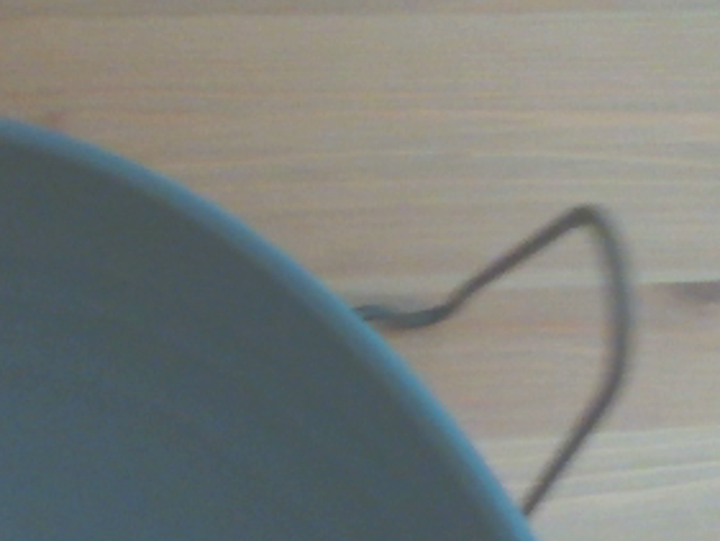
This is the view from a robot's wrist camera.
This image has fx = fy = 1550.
Prompt: How far away does the point @ [621, 324] sit from the point where this was shot in cm? Reply in plain English.
Response: The point @ [621, 324] is at a depth of 48.3 centimeters.

Prompt: What's the range from the camera to the spot at pixel [513, 178] in cm? Reply in plain English.
Response: The estimated depth of the spot at pixel [513, 178] from the camera is 49.4 centimeters.

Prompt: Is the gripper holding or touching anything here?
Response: No gripper fingers are visible, so I can't see it holding or touching anything.

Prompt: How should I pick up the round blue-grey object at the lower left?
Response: Grip it by its rim

Prompt: What distance is there between the point @ [621, 324] and the spot at pixel [298, 252] in cm? Reply in plain English.
Response: Taking depth into account, the point @ [621, 324] and the spot at pixel [298, 252] are 10.3 centimeters apart.

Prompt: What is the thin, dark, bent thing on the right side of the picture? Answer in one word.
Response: Wire

